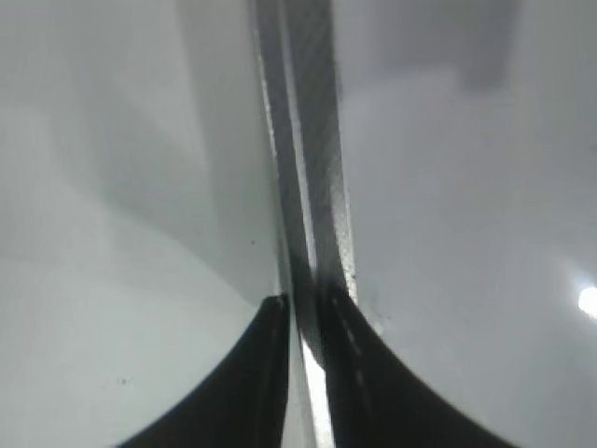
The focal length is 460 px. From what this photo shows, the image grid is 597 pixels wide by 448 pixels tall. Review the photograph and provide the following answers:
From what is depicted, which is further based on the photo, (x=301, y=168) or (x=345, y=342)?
(x=301, y=168)

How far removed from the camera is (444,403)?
0.239 feet

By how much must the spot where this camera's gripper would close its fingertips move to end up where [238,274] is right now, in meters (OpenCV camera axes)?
(-0.020, -0.017, 0.010)

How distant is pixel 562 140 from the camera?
0.400 ft

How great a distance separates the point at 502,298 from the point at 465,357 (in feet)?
0.078

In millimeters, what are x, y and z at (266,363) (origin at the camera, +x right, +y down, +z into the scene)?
(-6, 28, 84)

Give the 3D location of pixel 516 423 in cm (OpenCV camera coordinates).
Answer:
(7.8, 7.6, 16.5)

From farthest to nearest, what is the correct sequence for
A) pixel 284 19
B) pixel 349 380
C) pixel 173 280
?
pixel 173 280
pixel 284 19
pixel 349 380

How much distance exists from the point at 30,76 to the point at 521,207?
0.427 feet

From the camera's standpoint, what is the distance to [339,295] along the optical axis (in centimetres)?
11.6

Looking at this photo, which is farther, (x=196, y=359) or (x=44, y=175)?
(x=196, y=359)

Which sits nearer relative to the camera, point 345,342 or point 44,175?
point 345,342

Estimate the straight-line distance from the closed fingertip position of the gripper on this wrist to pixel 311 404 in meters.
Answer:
0.034

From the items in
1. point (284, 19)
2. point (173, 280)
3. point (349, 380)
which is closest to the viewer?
point (349, 380)

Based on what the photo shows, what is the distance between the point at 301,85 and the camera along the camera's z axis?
0.110m

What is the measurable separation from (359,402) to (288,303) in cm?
4.0

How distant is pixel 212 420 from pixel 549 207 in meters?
0.110

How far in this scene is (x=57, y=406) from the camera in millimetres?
141

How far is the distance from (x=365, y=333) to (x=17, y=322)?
0.322 feet

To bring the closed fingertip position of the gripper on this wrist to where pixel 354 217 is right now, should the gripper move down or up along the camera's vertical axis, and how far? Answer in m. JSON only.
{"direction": "up", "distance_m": 0.033}

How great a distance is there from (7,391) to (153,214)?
73 millimetres

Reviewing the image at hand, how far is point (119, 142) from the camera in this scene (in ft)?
0.371

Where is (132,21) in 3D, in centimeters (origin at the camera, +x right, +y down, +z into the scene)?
(-3.7, -4.2, 10.4)

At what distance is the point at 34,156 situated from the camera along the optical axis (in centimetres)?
11.2

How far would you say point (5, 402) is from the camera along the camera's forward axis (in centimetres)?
13.9

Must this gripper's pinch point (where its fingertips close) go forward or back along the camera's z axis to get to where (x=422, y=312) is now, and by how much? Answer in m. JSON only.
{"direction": "forward", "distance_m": 0.022}

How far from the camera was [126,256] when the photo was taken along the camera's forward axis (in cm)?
12.5
